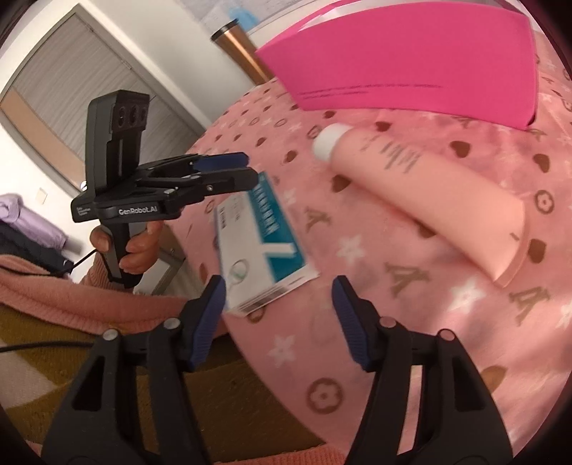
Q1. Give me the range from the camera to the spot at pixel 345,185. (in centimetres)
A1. Around 16.4 cm.

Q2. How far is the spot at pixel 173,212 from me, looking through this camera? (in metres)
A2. Around 0.136 m.

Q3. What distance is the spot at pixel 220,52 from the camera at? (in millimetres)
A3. Around 649 mm.

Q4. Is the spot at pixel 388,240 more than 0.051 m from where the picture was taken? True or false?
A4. True.

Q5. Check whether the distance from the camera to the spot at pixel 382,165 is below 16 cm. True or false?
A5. True.

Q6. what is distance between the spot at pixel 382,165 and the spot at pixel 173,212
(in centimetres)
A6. Around 13.8 cm.

